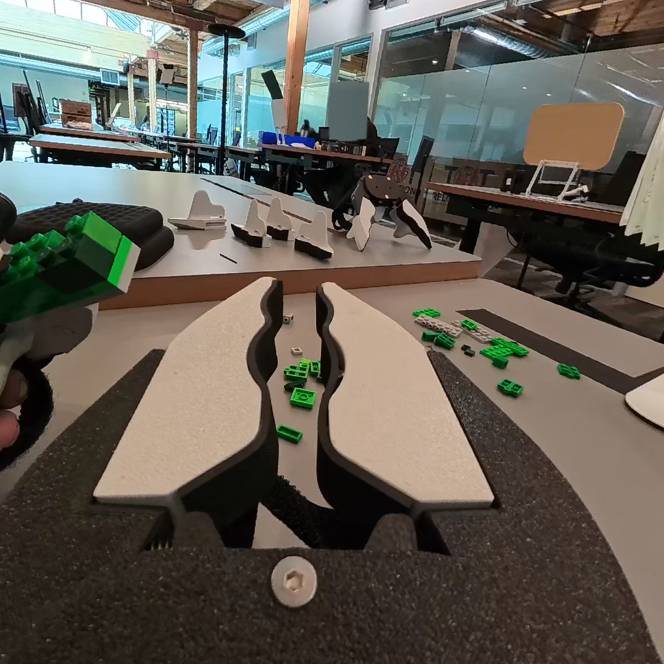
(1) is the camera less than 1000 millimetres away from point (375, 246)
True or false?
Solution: true
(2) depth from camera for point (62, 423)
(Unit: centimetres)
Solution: 21.7 centimetres
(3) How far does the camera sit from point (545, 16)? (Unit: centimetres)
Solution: 363.1 centimetres
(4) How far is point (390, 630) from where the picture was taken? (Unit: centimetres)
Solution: 4.8 centimetres
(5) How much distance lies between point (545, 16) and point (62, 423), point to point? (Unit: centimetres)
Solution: 499.9 centimetres
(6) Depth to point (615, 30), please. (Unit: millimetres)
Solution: 3247 millimetres
